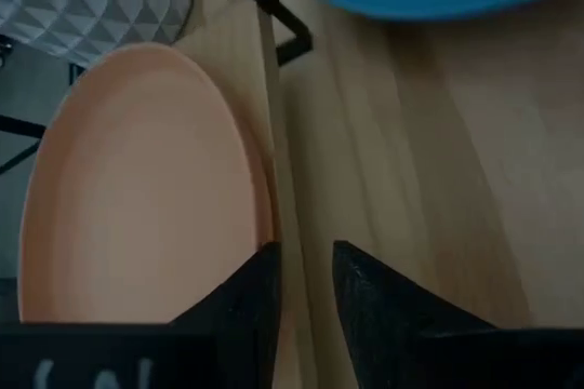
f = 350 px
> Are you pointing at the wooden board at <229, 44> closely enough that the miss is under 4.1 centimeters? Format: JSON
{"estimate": false}
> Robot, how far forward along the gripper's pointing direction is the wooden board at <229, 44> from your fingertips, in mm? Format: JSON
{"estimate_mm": 67}
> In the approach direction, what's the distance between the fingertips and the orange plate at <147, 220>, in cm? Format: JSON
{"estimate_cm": 6.3}
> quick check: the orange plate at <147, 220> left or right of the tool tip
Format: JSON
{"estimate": "left"}
